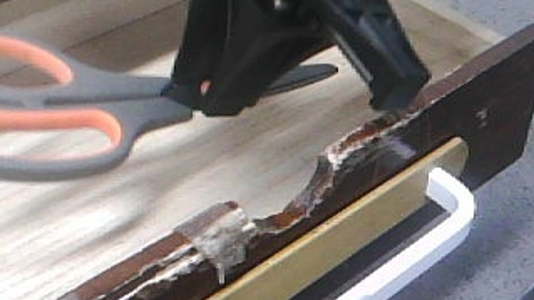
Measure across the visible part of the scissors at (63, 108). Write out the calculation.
Real size ≈ 5.7 cm
Edge pixels: (44, 180), (76, 61)
Size in pixels = sqrt((76 - 44)^2 + (180 - 61)^2) = 123 px
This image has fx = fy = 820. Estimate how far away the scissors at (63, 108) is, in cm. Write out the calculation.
Depth = focal length * real size / size in pixels = 820 * 5.7 / 123 = 38.0 cm
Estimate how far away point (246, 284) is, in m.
0.29
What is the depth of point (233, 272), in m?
0.29
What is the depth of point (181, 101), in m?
0.37
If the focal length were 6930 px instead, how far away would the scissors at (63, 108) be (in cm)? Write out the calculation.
Depth = focal length * real size / size in pixels = 6930 * 5.7 / 123 = 321.1 cm
